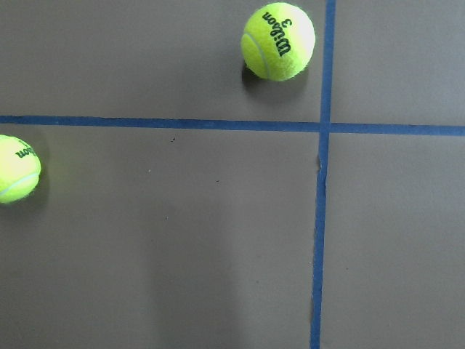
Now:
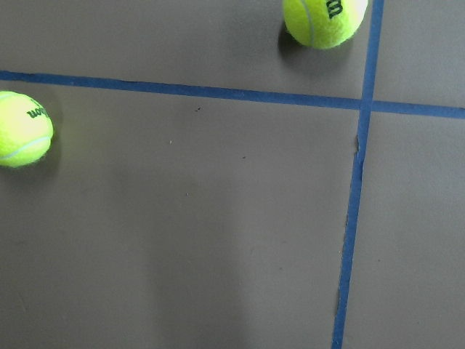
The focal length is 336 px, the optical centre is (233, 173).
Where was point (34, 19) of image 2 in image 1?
[20, 66]
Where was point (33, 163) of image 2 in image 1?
[23, 199]
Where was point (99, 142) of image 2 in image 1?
[84, 174]
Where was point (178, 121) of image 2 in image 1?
[155, 152]
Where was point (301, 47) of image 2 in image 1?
[261, 80]
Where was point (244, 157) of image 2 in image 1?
[217, 181]
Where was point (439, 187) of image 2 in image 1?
[397, 197]
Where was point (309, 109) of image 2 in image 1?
[273, 134]
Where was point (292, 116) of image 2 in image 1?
[259, 141]
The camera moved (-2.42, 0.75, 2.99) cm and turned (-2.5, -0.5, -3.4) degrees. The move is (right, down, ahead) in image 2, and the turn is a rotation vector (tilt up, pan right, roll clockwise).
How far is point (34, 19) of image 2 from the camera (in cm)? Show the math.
Same point in image 1: (20, 66)
Lens distortion: small
Corrected for the turn = (20, 66) rotated by (2.5, 0.5, 3.4) degrees = (28, 38)
Disparity in y = 38 - 19 = 19 px
Pixels from centre = 38 - 173 = -135 px
Depth = (focal length * move down - pixels from centre * move ahead) / disparity = (336 * 0.75 - (-135) * 2.99) / 19 = (252 - (-403.65)) / 19 = 655.65 / 19 = 34.5 cm
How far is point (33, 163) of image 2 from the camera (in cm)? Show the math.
Same point in image 1: (23, 199)
Lens distortion: small
Corrected for the turn = (23, 199) rotated by (2.5, 0.5, 3.4) degrees = (27, 172)
Disparity in y = 172 - 163 = 9 px, too small to triangulate
Depth ≈ 34.5 cm
